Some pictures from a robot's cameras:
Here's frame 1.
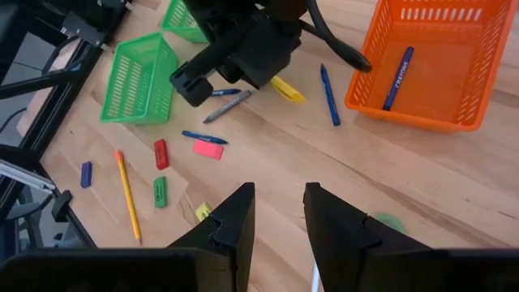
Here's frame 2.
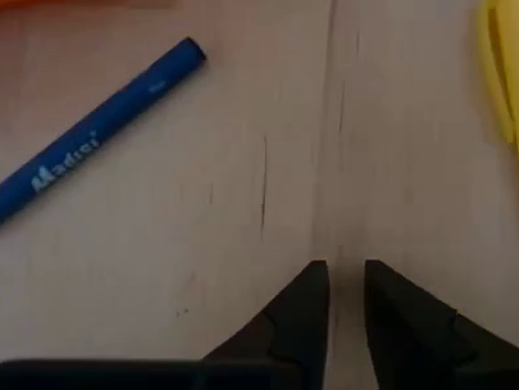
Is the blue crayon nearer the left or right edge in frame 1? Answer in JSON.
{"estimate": "right"}
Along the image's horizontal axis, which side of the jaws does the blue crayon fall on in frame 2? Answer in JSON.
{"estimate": "left"}
